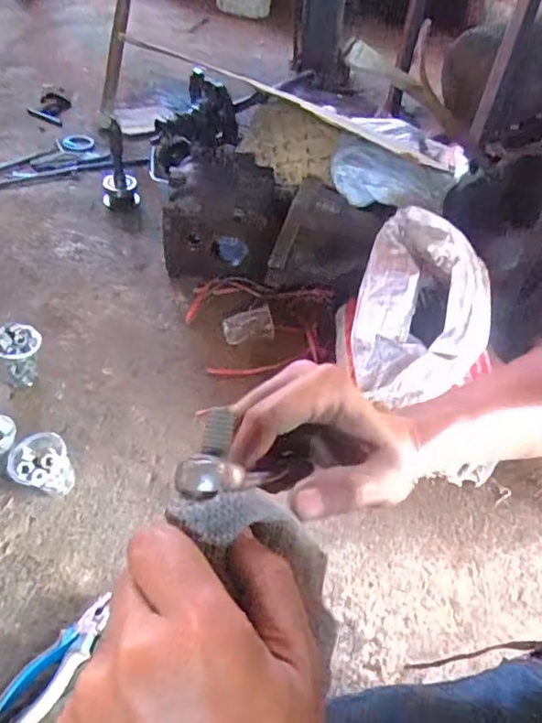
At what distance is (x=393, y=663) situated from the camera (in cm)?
66.5

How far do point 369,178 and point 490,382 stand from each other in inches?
34.24

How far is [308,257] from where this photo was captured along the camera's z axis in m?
1.037

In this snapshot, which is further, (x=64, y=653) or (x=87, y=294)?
(x=87, y=294)

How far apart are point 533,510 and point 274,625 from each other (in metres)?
0.752

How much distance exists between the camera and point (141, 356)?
986 mm

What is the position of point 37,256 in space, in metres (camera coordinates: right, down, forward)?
(-0.496, -0.222, 1.157)

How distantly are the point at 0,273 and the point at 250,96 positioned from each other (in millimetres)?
818

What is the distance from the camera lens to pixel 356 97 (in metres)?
1.963

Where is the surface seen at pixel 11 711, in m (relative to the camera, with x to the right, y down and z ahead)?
(-0.282, 0.381, 0.594)

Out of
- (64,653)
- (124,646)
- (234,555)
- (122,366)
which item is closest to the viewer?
(124,646)

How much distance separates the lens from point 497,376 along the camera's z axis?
1.220 ft

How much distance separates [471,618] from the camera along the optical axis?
0.712 metres

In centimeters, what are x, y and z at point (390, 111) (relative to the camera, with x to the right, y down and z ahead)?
(41.6, -87.1, 190.0)

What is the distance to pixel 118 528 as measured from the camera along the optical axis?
0.752 m

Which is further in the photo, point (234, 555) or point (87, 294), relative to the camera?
point (87, 294)

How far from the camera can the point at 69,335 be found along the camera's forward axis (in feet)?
3.312

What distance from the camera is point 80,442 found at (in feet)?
2.795

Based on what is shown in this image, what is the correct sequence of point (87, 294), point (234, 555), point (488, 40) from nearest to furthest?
point (234, 555)
point (87, 294)
point (488, 40)

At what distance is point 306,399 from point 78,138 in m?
1.552

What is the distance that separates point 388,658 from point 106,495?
1.425ft

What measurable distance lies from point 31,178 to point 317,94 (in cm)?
102.7

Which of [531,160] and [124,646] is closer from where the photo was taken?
[124,646]
